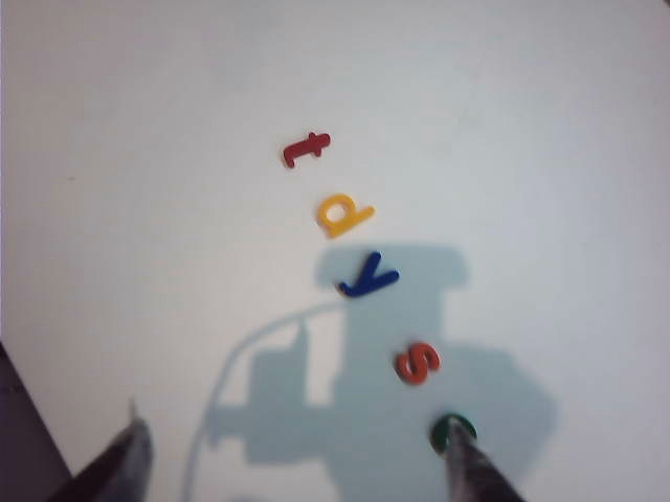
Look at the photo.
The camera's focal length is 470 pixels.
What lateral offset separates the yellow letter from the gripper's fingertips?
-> right: 1.2 cm
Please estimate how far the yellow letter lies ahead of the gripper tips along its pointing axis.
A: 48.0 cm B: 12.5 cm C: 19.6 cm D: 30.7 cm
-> C
